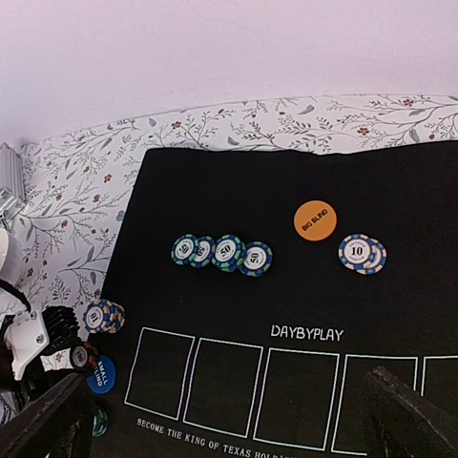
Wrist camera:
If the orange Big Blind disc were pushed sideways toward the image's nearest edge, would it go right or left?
Right
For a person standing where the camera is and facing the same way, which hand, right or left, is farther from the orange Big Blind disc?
Left
